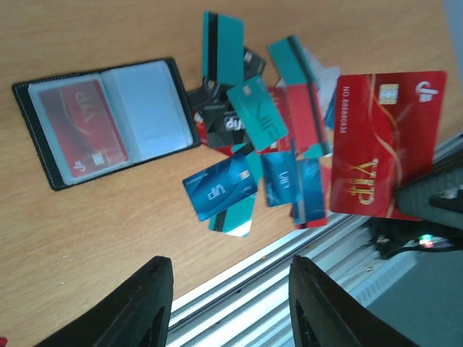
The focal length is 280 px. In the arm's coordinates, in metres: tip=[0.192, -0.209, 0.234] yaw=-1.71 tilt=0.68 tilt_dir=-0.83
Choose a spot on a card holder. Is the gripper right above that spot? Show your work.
Card holder: at (102, 122)
Spot straight below the gripper: (135, 212)
Gap right in the picture ≈ -0.036 m
Gap up in the picture ≈ 0.091 m
Picture right, in the arm's axes = (cos(yaw), sin(yaw)) = (cos(-1.71), sin(-1.71)) = (-0.139, -0.990)
Picture up, in the arm's axes = (-sin(yaw), cos(yaw)) = (0.990, -0.139)
Move = gap right × picture right + gap up × picture up = -0.036 × (-0.139, -0.990) + 0.091 × (0.990, -0.139) = (0.095, 0.023) m
Goal = tip + move = (0.192, -0.209) + (0.095, 0.023) = (0.287, -0.186) m
Distance to move = √(0.095² + 0.023²) = 0.098 m
Lined up (within 0.02 m)? 0.098 ≥ 0.02, so no
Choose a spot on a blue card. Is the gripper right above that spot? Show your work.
Blue card: at (249, 97)
Spot straight below the gripper: (135, 212)
Gap right in the picture ≈ 0.132 m
Gap up in the picture ≈ 0.140 m
Picture right, in the arm's axes = (cos(yaw), sin(yaw)) = (cos(-1.71), sin(-1.71)) = (-0.139, -0.990)
Picture up, in the arm's axes = (-sin(yaw), cos(yaw)) = (0.990, -0.139)
Move = gap right × picture right + gap up × picture up = 0.132 × (-0.139, -0.990) + 0.140 × (0.990, -0.139) = (0.120, -0.150) m
Goal = tip + move = (0.192, -0.209) + (0.120, -0.150) = (0.312, -0.359) m
Distance to move = √(0.120² + (-0.150)²) = 0.192 m
Lined up (within 0.02 m)? 0.192 ≥ 0.02, so no
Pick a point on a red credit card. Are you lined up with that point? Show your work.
Red credit card: at (388, 112)
Spot straight below the gripper: (135, 212)
Gap right in the picture ≈ 0.104 m
Gap up in the picture ≈ 0.070 m
Picture right, in the arm's axes = (cos(yaw), sin(yaw)) = (cos(-1.71), sin(-1.71)) = (-0.139, -0.990)
Picture up, in the arm's axes = (-sin(yaw), cos(yaw)) = (0.990, -0.139)
Move = gap right × picture right + gap up × picture up = 0.104 × (-0.139, -0.990) + 0.070 × (0.990, -0.139) = (0.055, -0.113) m
Goal = tip + move = (0.192, -0.209) + (0.055, -0.113) = (0.247, -0.322) m
Distance to move = √(0.055² + (-0.113)²) = 0.126 m
Lined up (within 0.02 m)? 0.126 ≥ 0.02, so no
